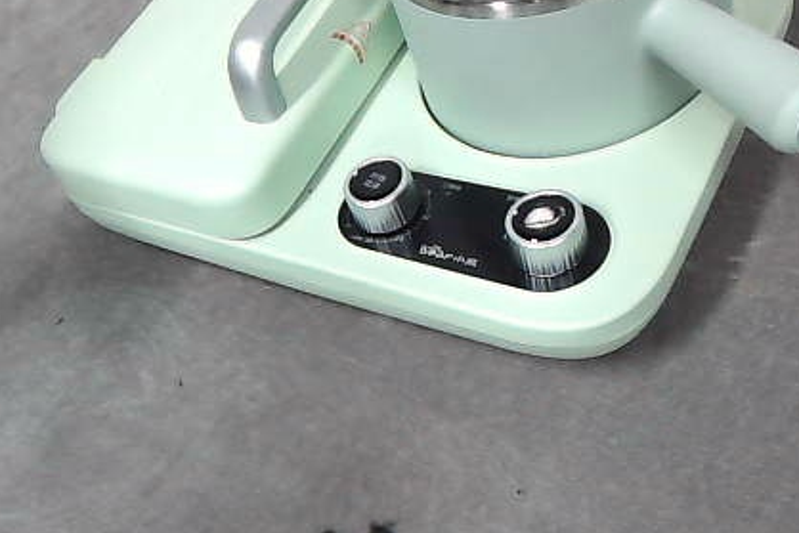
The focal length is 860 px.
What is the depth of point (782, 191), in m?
0.427
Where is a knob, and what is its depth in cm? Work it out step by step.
Position in the image: (381, 191)
Edge pixels: (365, 162), (399, 230)
Size in the image = √((399 - 365)² + (230 - 162)²) = 76 px
Physical size ≈ 3.8 cm
Distance = focal length · physical size / size in the image = 860 · 3.8 / 76 = 43.0 cm
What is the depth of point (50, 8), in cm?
75.7
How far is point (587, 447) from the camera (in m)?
0.385
